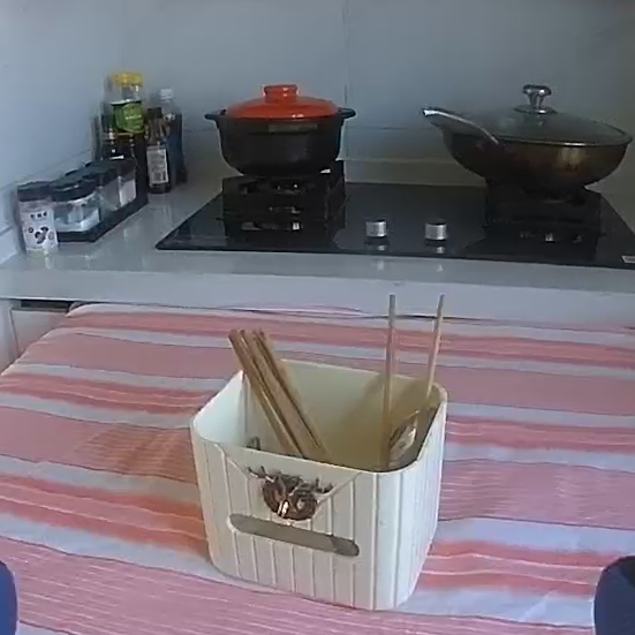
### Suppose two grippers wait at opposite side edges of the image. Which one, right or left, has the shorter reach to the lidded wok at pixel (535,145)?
right

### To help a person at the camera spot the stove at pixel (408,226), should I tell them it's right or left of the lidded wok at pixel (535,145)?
left

